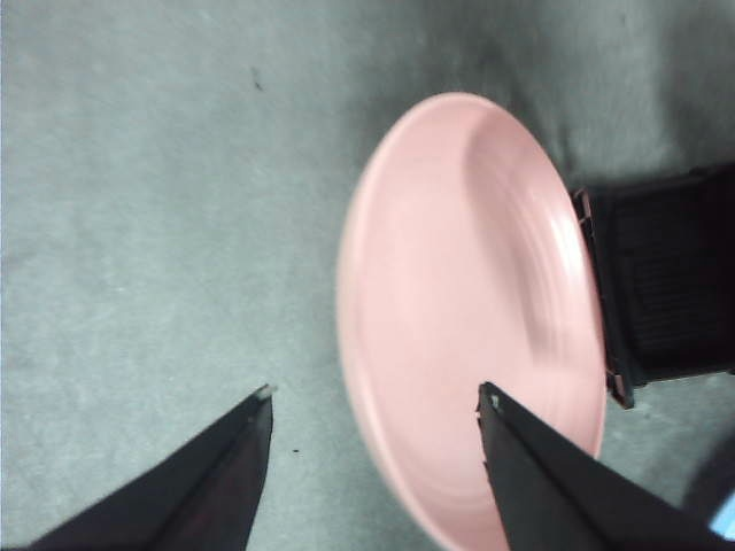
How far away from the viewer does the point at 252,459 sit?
107 millimetres

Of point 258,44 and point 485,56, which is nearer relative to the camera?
point 485,56

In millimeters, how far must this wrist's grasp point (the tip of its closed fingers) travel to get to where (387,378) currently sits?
90

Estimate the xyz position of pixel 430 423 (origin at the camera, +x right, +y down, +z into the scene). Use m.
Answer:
(0.023, 0.064, 0.227)

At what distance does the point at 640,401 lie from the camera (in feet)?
1.03

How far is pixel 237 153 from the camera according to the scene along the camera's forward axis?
0.35m

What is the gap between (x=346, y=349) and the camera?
0.563ft

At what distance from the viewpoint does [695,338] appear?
0.30 meters

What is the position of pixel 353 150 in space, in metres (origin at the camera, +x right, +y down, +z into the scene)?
(-0.015, -0.082, 0.341)

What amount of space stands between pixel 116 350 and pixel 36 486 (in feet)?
0.38

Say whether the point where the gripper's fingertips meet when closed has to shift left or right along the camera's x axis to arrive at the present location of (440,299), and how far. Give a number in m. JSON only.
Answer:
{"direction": "right", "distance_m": 0.030}

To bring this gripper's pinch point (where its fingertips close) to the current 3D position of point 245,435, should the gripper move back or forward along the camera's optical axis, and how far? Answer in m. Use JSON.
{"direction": "back", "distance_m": 0.021}

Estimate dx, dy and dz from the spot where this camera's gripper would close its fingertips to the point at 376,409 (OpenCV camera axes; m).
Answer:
(-0.001, 0.014, 0.048)

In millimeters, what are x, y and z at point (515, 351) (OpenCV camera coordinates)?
(74, 41, 280)

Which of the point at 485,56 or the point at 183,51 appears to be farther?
the point at 183,51

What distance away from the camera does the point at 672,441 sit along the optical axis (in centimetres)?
31.1

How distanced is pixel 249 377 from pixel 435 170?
0.639ft

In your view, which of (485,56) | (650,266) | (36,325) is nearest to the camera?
(650,266)

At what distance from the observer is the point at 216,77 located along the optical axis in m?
0.36

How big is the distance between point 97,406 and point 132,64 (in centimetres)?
24.0

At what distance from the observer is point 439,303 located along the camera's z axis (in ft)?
0.83

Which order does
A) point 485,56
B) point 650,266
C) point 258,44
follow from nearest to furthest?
point 650,266, point 485,56, point 258,44

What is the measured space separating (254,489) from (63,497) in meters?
0.34

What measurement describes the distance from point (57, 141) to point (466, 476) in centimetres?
35.4

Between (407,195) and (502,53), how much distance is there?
6.08 inches

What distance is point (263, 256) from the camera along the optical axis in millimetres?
350

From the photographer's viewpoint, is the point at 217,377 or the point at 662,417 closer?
the point at 662,417
